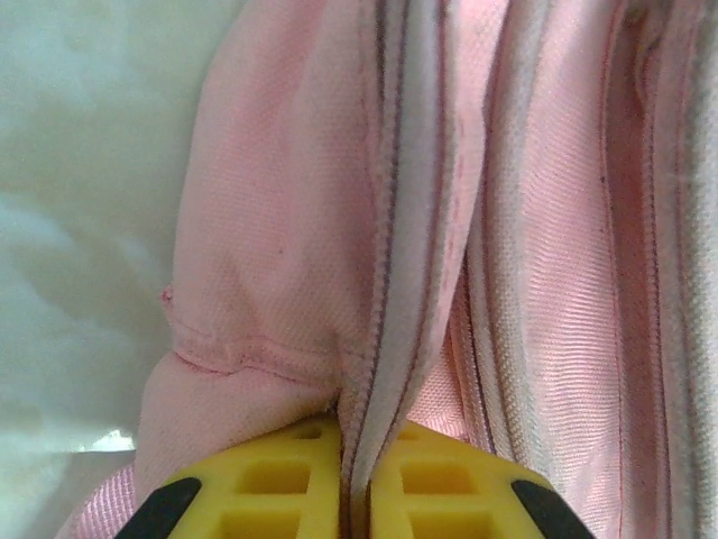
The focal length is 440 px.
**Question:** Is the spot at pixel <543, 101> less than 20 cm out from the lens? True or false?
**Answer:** True

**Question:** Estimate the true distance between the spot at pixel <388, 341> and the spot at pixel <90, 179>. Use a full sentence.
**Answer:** The vector from the spot at pixel <388, 341> to the spot at pixel <90, 179> has a length of 6.4 cm.

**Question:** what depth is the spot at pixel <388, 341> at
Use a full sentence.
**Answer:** The depth of the spot at pixel <388, 341> is 6.5 cm.

